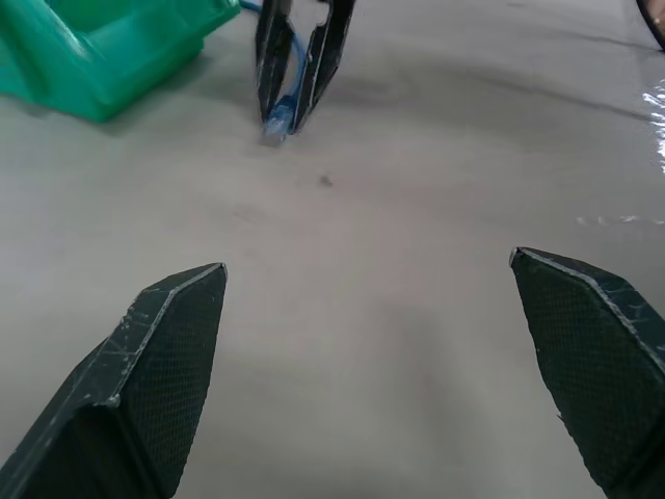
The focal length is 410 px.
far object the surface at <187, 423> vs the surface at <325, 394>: The surface at <325, 394>
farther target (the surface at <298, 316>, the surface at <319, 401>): The surface at <298, 316>
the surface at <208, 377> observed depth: 3.4 inches
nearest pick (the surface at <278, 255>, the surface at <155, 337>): The surface at <155, 337>
